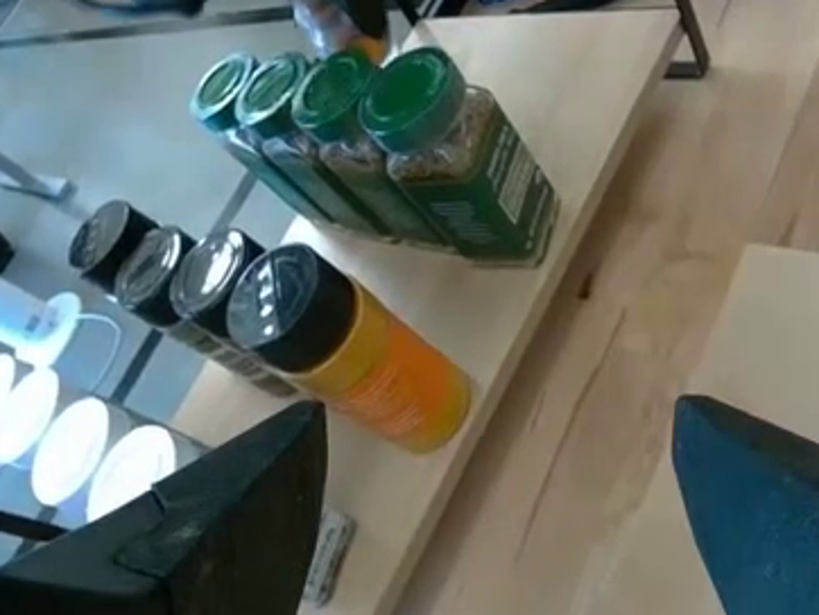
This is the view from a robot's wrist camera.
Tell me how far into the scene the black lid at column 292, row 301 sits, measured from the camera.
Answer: about 25.8 cm
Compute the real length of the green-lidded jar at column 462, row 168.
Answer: about 11.2 cm
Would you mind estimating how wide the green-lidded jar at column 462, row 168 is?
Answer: about 5.2 cm
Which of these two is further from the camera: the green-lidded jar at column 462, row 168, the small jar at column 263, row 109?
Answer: the small jar
